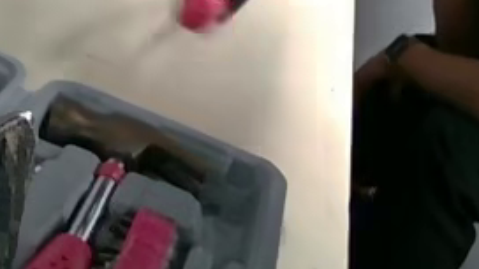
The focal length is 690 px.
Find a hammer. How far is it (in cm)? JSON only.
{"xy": [143, 148], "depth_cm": 28.8}
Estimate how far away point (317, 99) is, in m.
0.43
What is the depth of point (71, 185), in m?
0.26
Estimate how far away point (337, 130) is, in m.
0.41
